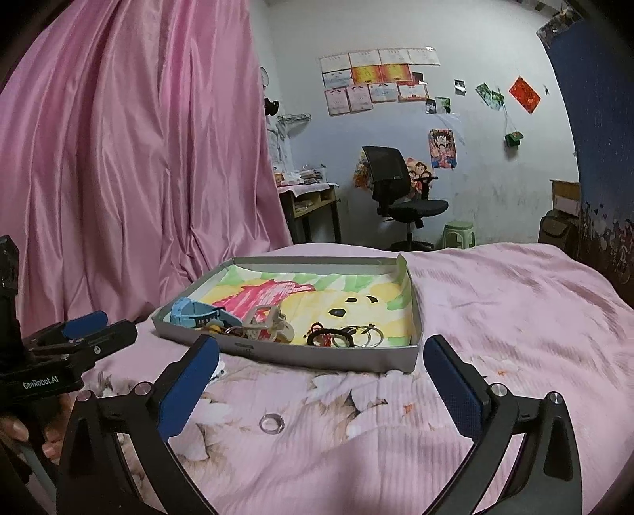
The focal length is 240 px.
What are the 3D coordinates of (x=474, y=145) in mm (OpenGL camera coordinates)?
(1420, 1105, -1677)

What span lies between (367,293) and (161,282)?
1.760 feet

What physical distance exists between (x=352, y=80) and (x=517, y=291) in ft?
7.594

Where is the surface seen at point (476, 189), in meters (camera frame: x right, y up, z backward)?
(1.442, 0.714, -1.814)

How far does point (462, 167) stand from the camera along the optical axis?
5.873 feet

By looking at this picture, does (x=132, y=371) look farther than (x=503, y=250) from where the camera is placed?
No

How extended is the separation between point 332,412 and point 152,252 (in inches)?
24.02

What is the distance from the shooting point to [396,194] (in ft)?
5.993

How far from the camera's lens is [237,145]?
1.114m

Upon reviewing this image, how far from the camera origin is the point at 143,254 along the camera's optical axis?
0.494 meters

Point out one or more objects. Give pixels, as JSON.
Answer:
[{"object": "desk", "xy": [309, 202]}, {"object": "silver ring", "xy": [272, 423]}]

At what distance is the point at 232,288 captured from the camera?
43.1 cm

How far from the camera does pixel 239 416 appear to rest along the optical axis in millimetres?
173

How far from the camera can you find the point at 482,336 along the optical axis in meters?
0.239

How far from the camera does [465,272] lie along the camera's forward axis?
42.2 centimetres

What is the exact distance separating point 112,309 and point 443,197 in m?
2.340

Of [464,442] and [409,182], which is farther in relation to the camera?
[409,182]

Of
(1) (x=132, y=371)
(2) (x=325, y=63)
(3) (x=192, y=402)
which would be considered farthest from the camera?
(2) (x=325, y=63)
